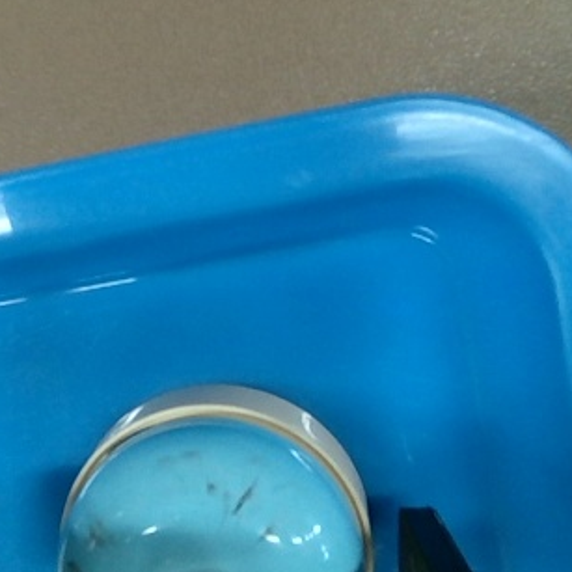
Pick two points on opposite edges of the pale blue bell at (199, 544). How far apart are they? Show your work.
Real size ~ 5.7 cm
Edges: (60, 544), (371, 544)
Size in the image = 371 - 60 = 311 px
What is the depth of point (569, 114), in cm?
14.5
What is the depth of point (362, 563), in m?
0.132
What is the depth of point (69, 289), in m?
0.156
